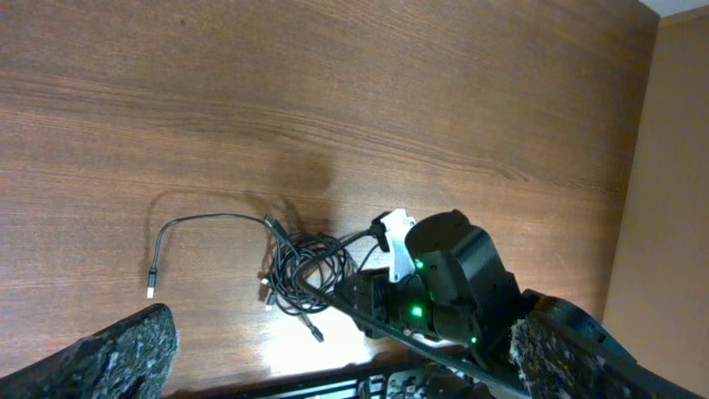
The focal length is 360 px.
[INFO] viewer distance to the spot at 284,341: 480 mm
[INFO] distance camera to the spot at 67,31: 333 mm
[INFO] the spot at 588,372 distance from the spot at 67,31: 453 mm
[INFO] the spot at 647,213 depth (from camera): 810 mm
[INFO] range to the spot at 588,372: 71 mm
